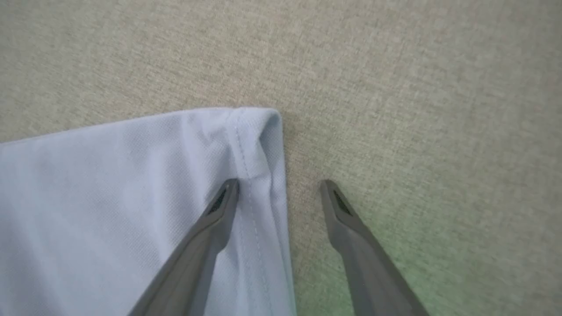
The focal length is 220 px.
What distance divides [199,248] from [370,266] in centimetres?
5.4

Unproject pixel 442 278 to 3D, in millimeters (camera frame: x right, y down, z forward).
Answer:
(68, 51, 89)

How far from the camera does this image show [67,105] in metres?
0.116

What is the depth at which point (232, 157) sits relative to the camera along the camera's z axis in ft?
0.326

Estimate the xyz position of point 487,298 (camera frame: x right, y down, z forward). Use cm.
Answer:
(8.7, 5.9, 8.6)

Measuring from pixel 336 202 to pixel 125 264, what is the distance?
0.101 meters

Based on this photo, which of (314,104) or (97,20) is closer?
(314,104)

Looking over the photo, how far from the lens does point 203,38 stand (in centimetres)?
11.2

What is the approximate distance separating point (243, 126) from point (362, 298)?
76 mm

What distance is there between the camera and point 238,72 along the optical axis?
0.353 feet

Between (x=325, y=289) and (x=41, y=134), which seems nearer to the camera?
(x=325, y=289)

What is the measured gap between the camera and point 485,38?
98mm

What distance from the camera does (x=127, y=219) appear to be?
0.103 metres

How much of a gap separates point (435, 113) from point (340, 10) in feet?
0.221

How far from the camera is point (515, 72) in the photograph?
0.312ft

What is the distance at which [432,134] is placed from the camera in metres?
0.095

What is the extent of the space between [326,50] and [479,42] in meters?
0.072

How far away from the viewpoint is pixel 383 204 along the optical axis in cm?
9.4

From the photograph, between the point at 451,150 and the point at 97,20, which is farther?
the point at 97,20

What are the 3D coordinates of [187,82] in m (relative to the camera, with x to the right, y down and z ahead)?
(-0.047, -0.038, 0.110)
